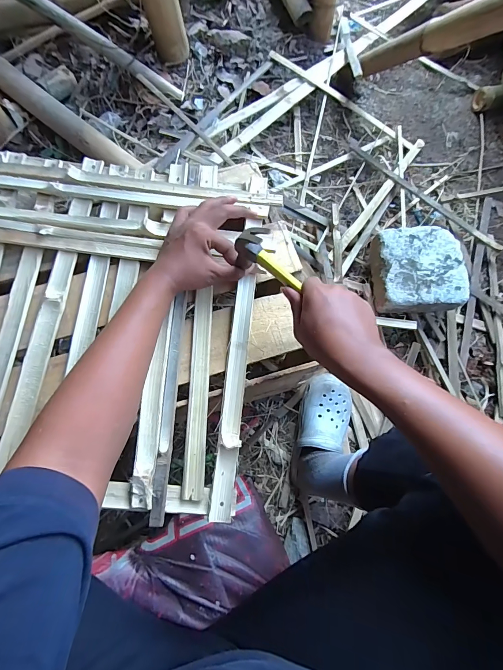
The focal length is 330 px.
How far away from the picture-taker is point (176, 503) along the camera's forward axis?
43.0 cm

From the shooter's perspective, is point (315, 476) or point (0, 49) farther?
point (0, 49)

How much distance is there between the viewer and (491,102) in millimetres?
969

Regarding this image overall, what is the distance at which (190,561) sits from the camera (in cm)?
49.1

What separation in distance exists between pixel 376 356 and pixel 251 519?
365 mm

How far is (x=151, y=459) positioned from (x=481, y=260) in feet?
3.061

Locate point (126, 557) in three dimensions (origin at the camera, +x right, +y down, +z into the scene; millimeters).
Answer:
(-189, 337, 495)

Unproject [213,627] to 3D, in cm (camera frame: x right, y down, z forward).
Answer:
(-5.3, 41.1, 46.1)

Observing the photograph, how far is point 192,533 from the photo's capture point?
19.96 inches

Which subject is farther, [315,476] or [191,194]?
[315,476]

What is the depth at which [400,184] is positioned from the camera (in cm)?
91.3

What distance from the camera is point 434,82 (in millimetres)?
1054

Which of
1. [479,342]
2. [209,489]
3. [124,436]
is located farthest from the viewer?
[479,342]

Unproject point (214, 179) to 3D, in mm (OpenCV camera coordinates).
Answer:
(-60, -251, 527)

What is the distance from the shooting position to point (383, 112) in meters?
1.010

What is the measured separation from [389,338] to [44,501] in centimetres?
82.1

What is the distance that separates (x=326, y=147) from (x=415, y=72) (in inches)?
17.62

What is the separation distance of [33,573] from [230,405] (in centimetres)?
26.4

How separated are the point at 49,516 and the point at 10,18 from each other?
137.5 centimetres

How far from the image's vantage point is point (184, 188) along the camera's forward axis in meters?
0.509

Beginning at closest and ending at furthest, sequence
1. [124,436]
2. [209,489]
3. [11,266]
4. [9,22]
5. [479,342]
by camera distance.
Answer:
[124,436], [209,489], [11,266], [479,342], [9,22]

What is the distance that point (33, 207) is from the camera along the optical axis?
20.15 inches

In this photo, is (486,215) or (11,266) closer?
(11,266)
